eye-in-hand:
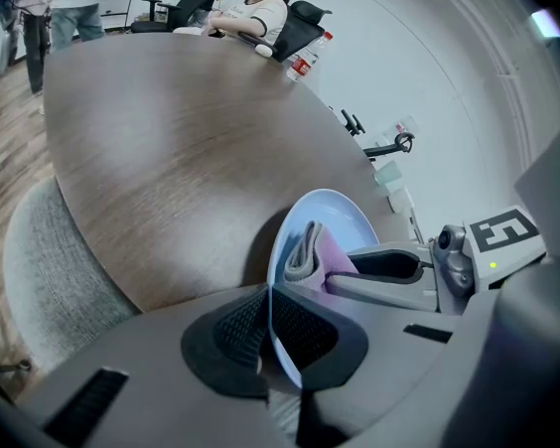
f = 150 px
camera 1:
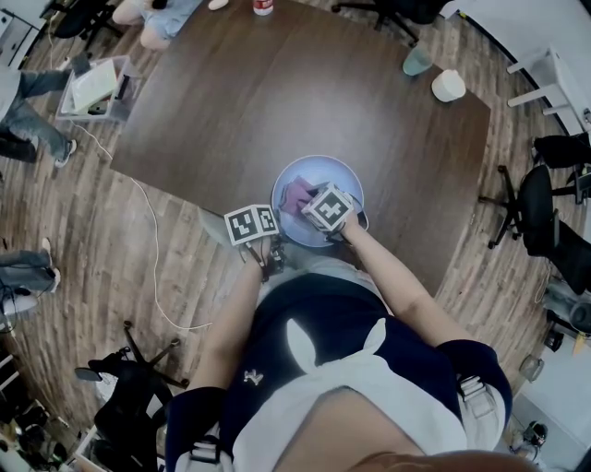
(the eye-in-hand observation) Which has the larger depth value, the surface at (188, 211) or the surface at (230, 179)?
the surface at (230, 179)

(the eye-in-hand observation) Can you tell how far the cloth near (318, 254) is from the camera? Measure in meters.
0.142 m

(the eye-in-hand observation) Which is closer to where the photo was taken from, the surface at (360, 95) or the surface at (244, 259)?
the surface at (244, 259)

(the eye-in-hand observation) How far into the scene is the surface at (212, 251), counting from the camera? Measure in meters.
0.116 m

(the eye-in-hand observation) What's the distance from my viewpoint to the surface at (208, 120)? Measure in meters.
0.150 m

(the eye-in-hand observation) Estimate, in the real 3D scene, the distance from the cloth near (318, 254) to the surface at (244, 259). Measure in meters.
0.069 m

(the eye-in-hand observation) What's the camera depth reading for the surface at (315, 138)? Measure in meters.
0.314 m

